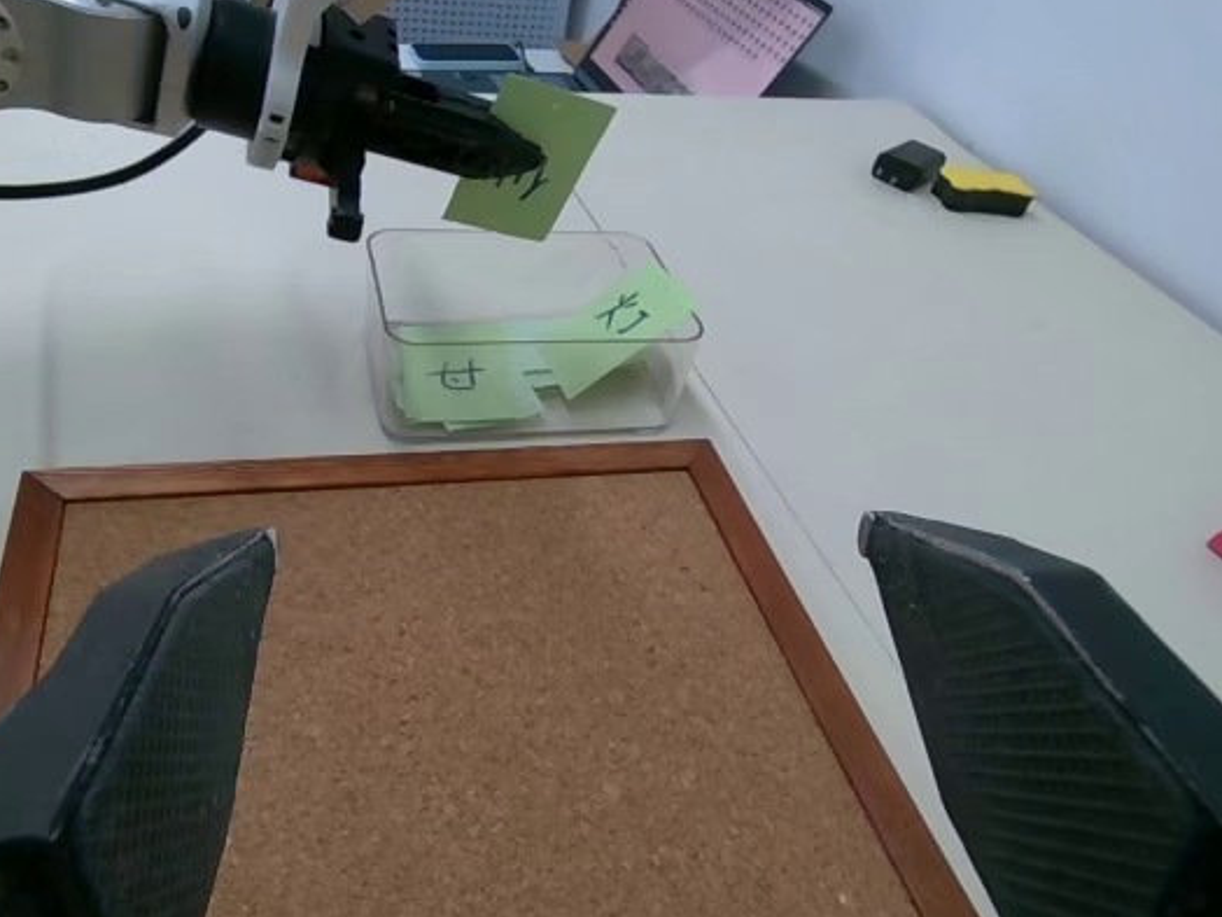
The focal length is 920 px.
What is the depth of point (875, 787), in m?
0.300
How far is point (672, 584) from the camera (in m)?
0.361
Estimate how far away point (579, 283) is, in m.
0.502
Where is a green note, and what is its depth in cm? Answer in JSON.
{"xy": [649, 302], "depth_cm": 44.3}
